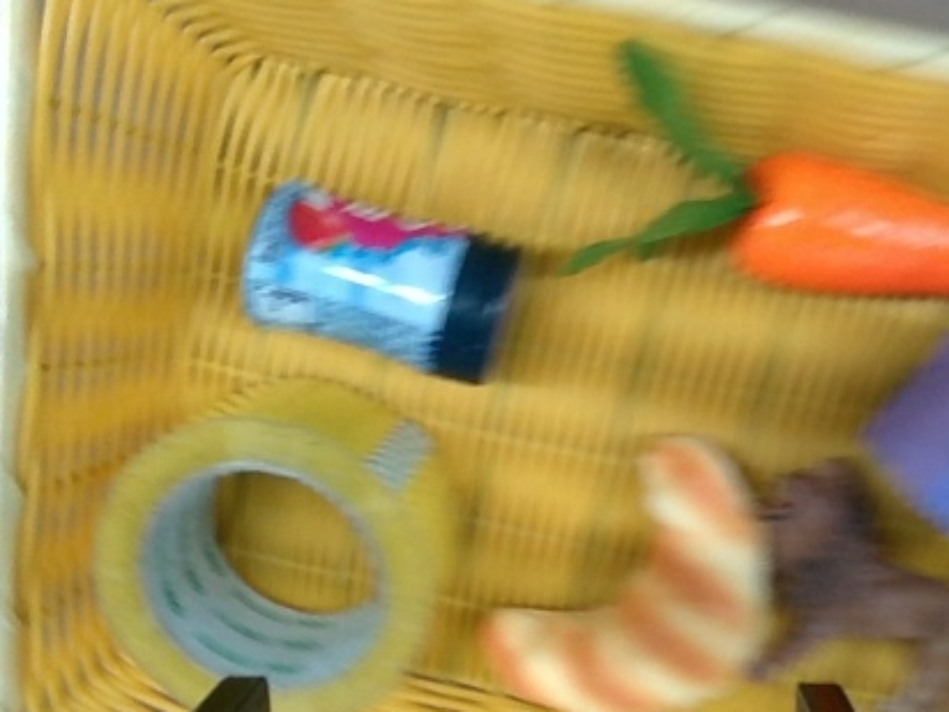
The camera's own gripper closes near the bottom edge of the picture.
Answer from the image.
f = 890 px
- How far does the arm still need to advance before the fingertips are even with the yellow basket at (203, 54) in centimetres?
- 14.3 cm
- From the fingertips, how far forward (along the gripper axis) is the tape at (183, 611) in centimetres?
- 13.7 cm
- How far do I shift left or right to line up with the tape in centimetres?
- left by 13.0 cm
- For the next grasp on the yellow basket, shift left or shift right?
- left
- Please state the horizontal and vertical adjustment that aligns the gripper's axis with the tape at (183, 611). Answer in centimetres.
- left by 13.0 cm, then down by 3.6 cm
